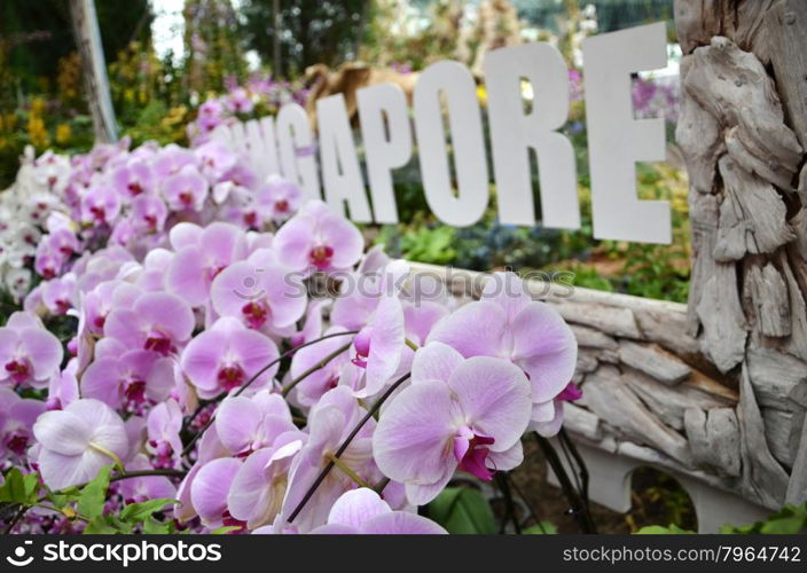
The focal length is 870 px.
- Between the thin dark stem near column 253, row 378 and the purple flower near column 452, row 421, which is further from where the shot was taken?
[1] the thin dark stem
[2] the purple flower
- [1] the thin dark stem
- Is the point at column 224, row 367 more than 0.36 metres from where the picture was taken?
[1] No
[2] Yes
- [2] Yes
